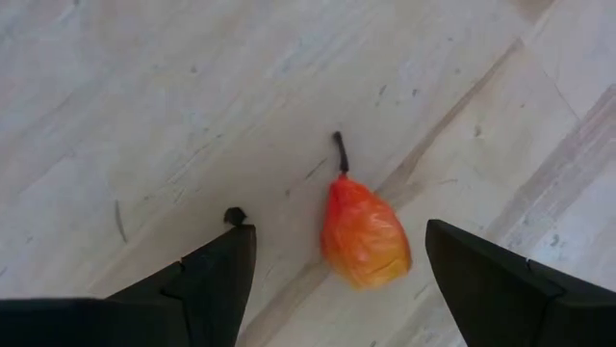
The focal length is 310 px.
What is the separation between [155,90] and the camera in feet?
0.327

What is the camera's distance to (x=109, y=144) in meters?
0.097

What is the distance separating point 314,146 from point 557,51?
116mm

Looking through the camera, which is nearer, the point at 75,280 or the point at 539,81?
the point at 75,280

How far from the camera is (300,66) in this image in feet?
0.359

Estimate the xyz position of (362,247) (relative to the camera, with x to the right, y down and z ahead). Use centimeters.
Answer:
(1.6, 2.1, 9.4)

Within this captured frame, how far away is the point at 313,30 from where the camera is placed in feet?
0.361

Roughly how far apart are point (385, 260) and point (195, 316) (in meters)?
0.055

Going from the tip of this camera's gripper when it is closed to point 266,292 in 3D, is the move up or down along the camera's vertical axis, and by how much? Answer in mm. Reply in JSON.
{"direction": "down", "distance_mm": 22}

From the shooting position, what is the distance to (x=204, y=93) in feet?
0.338

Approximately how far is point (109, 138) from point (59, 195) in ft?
0.075

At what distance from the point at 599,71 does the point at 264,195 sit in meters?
0.158

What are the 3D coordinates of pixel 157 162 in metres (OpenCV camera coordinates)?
(-0.050, -0.005, 0.101)

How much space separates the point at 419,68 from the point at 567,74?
0.072 m

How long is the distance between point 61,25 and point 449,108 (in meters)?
0.135

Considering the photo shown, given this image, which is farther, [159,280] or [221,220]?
[221,220]

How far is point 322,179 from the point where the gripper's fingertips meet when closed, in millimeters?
19

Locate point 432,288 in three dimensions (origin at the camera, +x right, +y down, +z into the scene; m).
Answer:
(0.049, 0.045, 0.124)

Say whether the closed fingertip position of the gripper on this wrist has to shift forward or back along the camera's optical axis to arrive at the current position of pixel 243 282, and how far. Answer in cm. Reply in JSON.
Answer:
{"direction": "back", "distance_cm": 1.8}

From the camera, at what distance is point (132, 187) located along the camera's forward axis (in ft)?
0.326

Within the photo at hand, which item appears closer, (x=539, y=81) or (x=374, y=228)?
(x=374, y=228)

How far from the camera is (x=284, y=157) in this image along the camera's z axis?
0.359 feet

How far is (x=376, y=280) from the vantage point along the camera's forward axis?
0.094 meters

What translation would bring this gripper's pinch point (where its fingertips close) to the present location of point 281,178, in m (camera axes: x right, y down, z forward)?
(-0.020, -0.018, 0.000)

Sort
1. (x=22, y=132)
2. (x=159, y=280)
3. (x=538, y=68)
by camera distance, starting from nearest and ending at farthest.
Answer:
(x=159, y=280), (x=22, y=132), (x=538, y=68)

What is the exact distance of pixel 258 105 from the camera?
10.7cm

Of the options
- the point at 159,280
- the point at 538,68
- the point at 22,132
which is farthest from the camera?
the point at 538,68
